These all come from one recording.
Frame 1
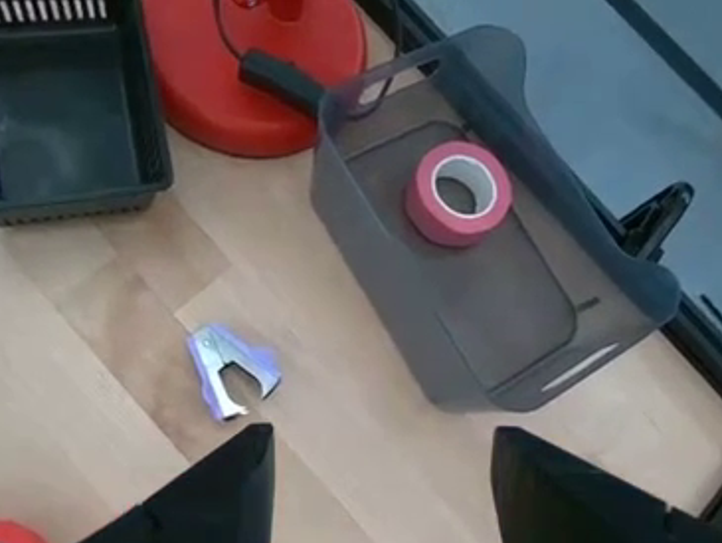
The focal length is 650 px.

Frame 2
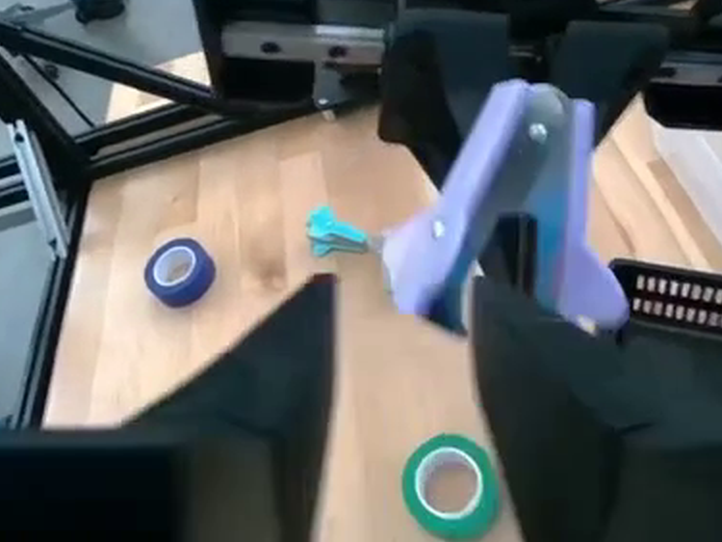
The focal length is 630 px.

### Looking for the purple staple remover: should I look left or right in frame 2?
right

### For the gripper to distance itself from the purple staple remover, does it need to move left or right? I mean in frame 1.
right

